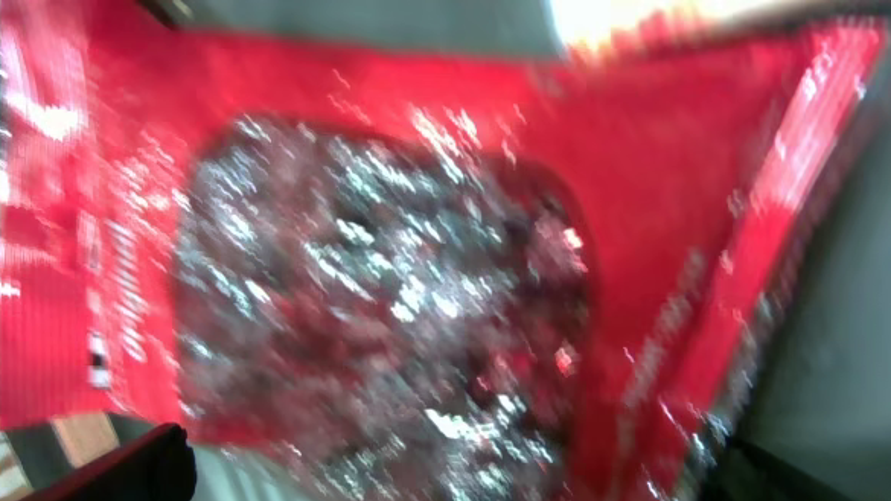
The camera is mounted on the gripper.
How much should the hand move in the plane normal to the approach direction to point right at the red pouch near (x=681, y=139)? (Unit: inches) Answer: right by 1.5 in; up by 2.3 in
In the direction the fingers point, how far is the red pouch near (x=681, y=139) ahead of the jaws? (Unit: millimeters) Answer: 7 mm
